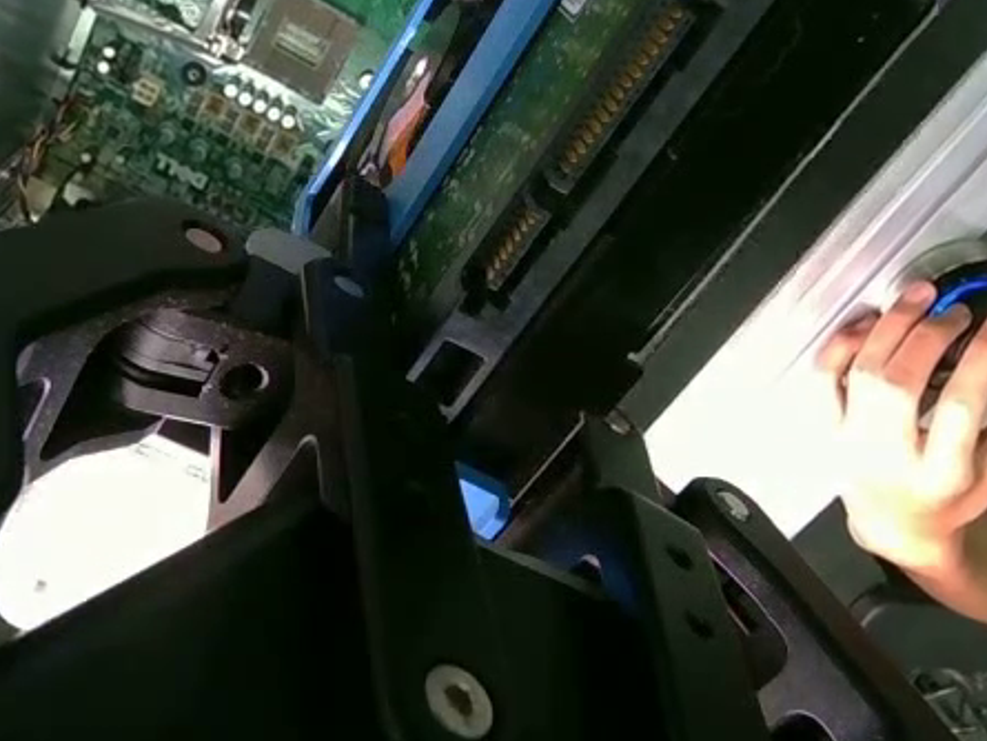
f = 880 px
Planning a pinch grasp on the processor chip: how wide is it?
4.1 centimetres
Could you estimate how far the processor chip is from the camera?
39.8 centimetres
